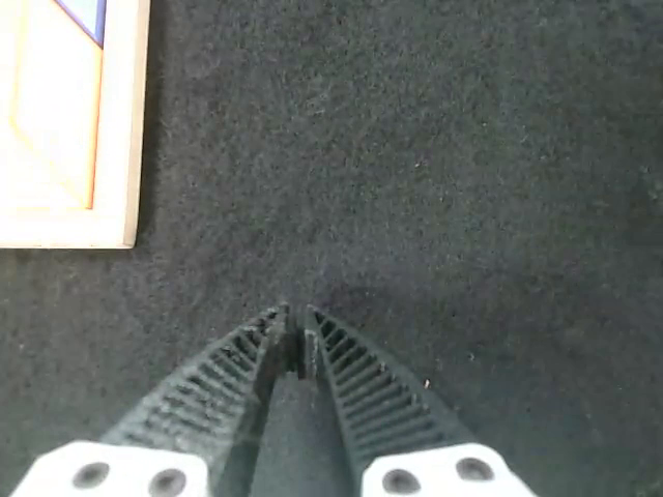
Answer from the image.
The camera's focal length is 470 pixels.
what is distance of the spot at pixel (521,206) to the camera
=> I'd say 14.5 centimetres.
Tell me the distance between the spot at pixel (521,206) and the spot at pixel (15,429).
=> Roughly 17.7 centimetres.
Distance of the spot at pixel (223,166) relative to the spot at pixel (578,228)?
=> Straight line: 11.3 centimetres.
